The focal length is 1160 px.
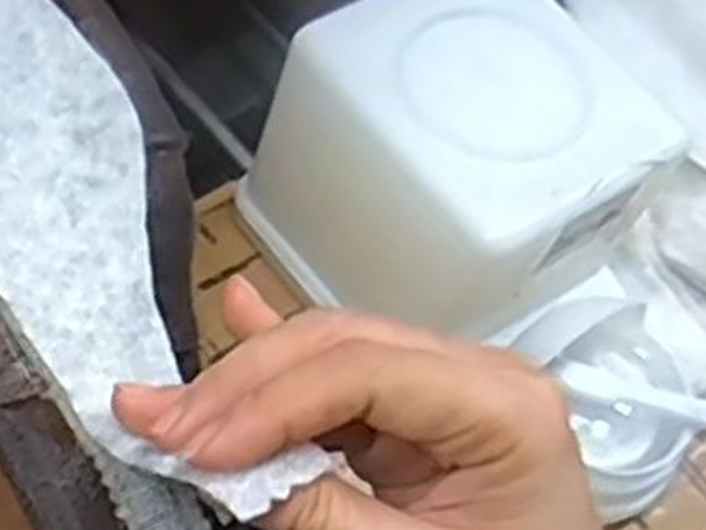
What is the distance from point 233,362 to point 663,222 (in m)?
0.277

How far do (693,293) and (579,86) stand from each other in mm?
119

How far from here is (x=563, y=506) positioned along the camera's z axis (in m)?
0.270

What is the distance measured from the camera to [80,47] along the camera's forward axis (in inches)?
12.93

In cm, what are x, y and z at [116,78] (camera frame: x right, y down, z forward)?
(-6.5, -5.2, 32.3)

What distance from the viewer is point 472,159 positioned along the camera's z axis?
1.320 feet

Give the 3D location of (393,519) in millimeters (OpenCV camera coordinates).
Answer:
(9, 58, 270)

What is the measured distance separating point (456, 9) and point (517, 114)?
0.159ft

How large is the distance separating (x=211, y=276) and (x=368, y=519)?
227 millimetres

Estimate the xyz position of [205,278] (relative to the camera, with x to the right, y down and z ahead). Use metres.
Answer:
(-0.061, 0.005, 0.480)

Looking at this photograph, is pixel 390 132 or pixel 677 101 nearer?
pixel 390 132

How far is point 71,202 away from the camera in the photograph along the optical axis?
308mm

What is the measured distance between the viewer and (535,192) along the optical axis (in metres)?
0.399

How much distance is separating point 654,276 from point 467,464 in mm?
256

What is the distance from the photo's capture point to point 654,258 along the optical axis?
50.6 centimetres

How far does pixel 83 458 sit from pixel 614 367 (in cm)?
24.3

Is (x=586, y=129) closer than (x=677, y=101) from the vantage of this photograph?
Yes

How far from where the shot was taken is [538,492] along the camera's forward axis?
268mm

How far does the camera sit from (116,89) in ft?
1.055

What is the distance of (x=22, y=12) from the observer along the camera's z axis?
0.327 m
